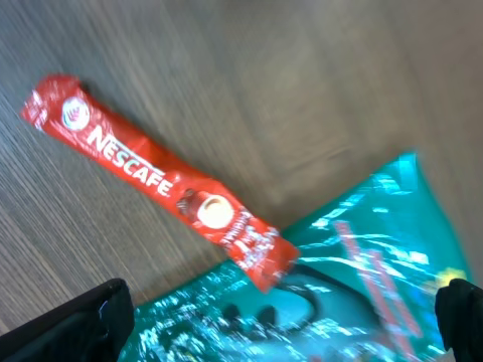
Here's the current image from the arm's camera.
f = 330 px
To face the red sachet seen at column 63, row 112 head-on, the arm should shift in its camera frame up.
Looking down the gripper's axis, the fingertips are behind the red sachet by 0.084m.
The side-to-side move that centers the gripper on the red sachet is 0.108m left.
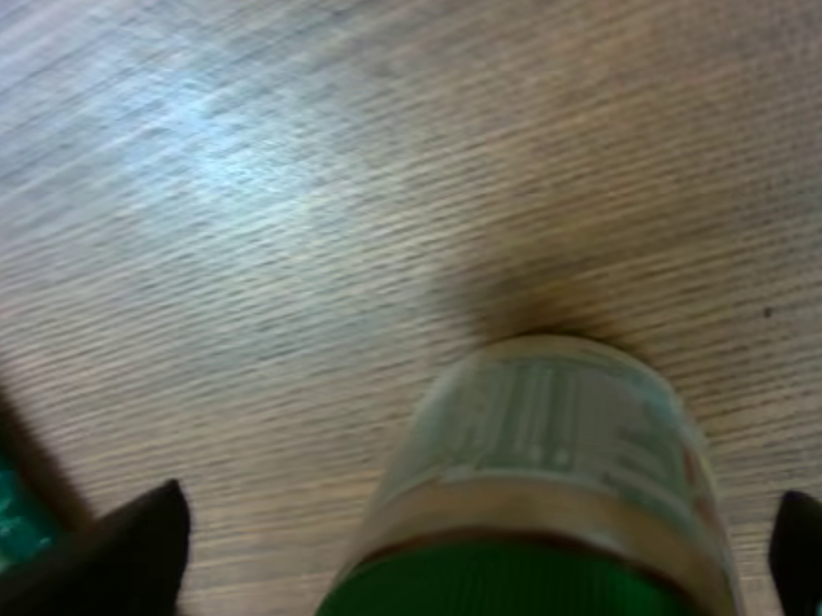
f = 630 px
The side-to-side move that centers the gripper on the bottle seen at column 544, row 532 is 0.008m right.
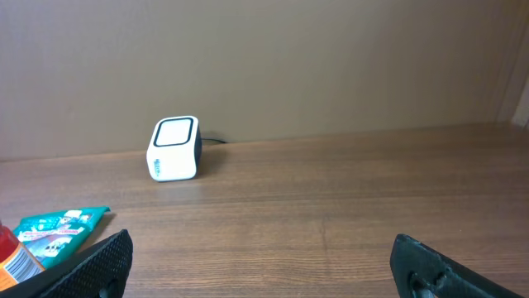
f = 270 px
The side-to-side move that centers the gripper on the barcode is 0.190m left.
